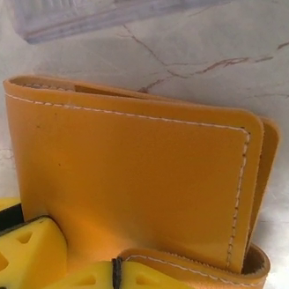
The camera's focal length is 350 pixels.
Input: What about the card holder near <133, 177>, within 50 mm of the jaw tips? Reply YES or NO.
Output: YES
